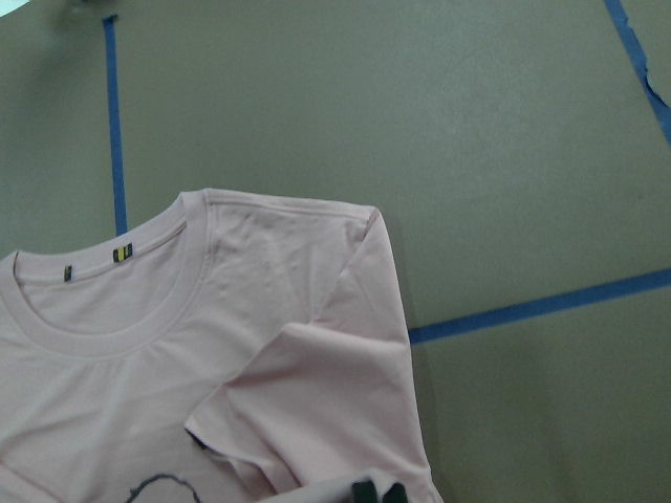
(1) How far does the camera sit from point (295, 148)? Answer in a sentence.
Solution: The camera sees point (295, 148) at a depth of 37.0 cm.
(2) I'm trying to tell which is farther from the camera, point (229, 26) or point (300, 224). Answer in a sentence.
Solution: Comparing point (229, 26) with point (300, 224), the object at greater depth is point (229, 26).
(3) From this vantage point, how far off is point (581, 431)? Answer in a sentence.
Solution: Point (581, 431) is at a depth of 27.6 cm.
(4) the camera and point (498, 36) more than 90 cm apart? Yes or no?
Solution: No
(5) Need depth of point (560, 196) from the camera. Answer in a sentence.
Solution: Point (560, 196) lies at roughly 31.4 cm from the camera.
